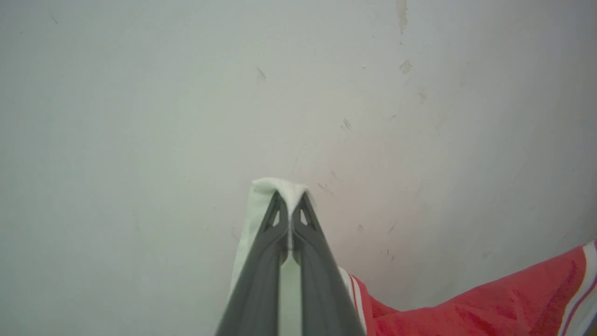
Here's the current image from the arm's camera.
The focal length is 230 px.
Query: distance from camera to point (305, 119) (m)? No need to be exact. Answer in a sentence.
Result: The camera is separated from point (305, 119) by 0.30 m.
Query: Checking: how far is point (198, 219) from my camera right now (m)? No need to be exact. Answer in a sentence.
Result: Point (198, 219) sits 0.31 m from the camera.
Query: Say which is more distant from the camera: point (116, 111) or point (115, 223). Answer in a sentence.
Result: Given point (116, 111) and point (115, 223), the farther one from the lens is point (115, 223).
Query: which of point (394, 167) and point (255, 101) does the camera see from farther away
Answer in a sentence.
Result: For point (394, 167) versus point (255, 101), the deeper object is point (394, 167).
